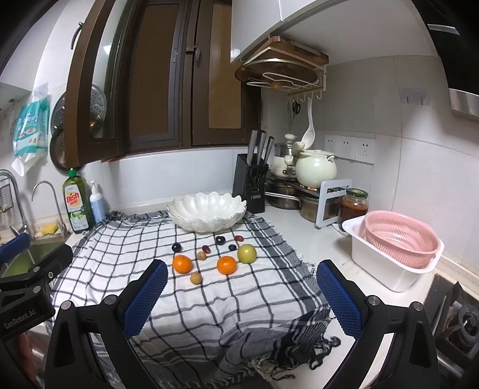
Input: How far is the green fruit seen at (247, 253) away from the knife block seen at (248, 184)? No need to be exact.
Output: Approx. 33 centimetres.
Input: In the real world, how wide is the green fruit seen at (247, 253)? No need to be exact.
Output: Approx. 5 centimetres.
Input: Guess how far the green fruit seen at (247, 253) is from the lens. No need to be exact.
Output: Approx. 43 centimetres.
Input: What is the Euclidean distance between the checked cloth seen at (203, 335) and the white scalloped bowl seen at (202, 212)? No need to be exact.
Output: Approx. 50 centimetres.
